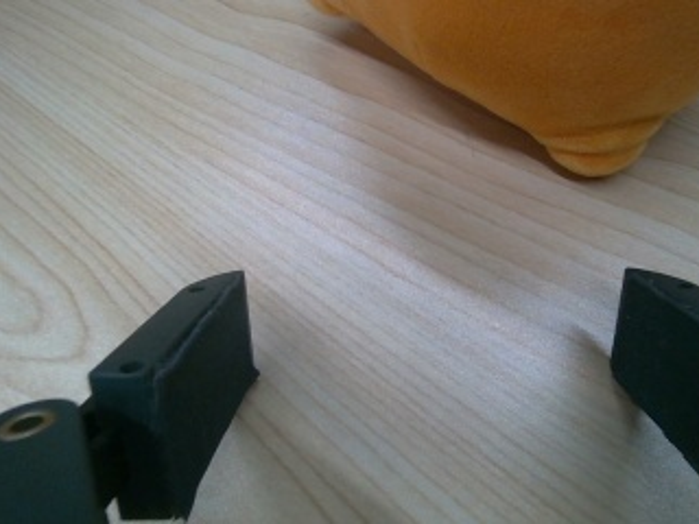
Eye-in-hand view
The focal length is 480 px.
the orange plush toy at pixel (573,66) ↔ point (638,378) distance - 61 mm.
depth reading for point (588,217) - 116 mm.
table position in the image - (147,164)
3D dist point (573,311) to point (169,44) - 148 mm.
